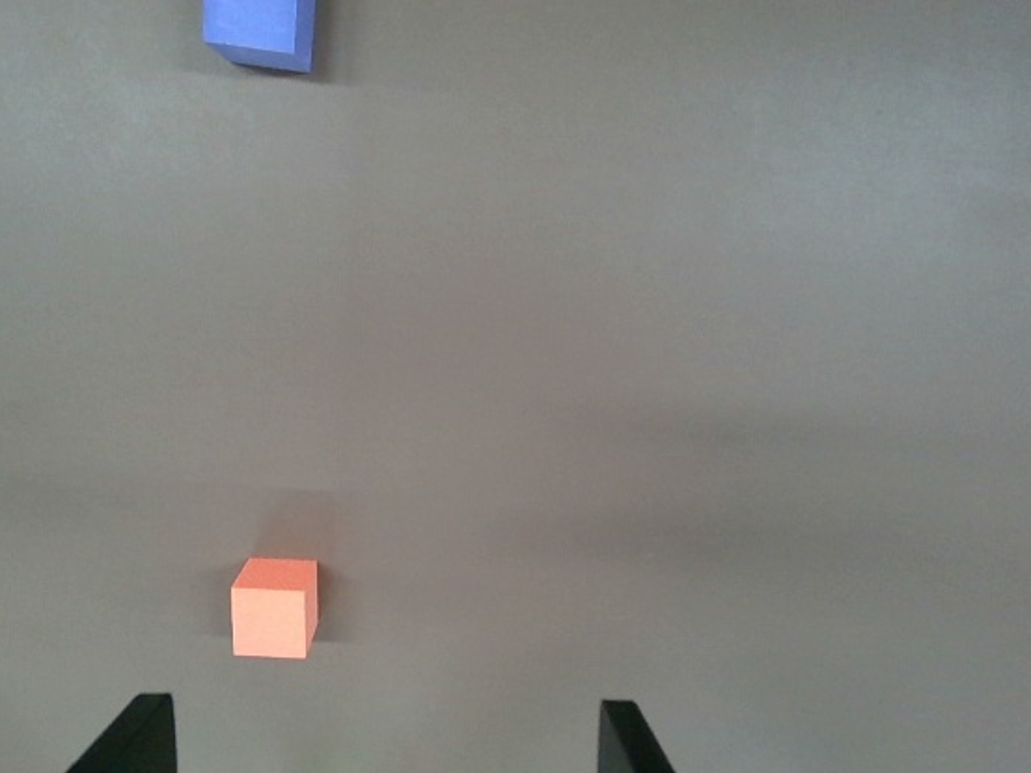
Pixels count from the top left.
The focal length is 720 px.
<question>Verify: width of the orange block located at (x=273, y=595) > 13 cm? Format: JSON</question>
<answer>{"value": false}</answer>
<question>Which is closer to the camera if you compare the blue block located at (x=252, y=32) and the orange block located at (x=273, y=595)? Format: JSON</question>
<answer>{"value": "blue block"}</answer>
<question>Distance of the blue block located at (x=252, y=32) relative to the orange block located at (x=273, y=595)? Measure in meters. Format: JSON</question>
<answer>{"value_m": 0.407}</answer>
